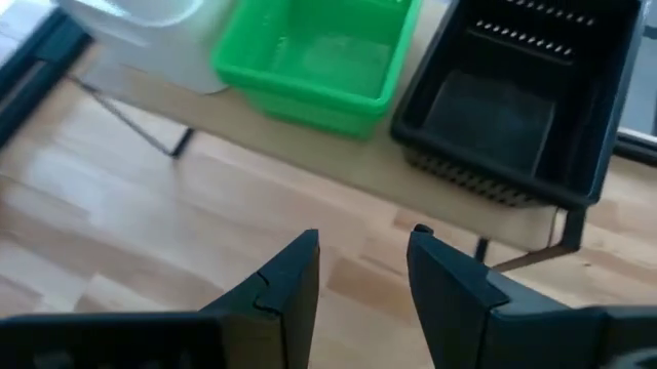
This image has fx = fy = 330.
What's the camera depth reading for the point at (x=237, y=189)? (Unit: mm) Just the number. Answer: 413
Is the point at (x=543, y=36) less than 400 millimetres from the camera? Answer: yes
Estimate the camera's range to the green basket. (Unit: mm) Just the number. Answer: 287
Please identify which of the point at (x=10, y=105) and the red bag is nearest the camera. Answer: not in the image
